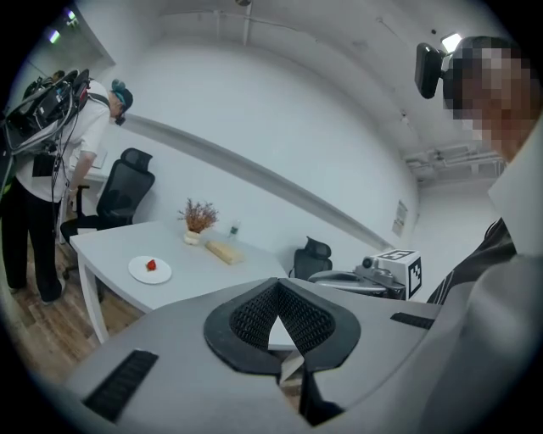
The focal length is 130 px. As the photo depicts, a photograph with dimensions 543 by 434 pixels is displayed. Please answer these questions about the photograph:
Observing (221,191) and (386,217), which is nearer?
(221,191)

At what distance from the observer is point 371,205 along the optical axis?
4.508 ft

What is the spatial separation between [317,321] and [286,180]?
115.6 cm

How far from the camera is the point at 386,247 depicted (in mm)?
1675

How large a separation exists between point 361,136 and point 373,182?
61.5 centimetres

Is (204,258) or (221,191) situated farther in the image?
(221,191)

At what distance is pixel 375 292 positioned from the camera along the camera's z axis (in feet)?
0.428

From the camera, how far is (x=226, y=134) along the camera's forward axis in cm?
97.8

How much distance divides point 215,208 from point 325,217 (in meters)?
1.160

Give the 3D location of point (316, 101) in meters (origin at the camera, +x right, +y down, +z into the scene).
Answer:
(0.491, -1.310, 1.115)

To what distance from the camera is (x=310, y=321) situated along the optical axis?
0.217 ft

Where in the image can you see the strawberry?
(151, 265)

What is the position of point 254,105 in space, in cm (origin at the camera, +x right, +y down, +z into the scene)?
(-17.9, -107.9, 100.3)

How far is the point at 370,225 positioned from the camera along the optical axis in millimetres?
1395

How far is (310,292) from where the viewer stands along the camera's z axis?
0.084 metres

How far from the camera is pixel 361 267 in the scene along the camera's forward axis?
7.58 inches

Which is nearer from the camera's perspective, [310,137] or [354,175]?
[310,137]

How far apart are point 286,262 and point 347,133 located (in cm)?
164.7
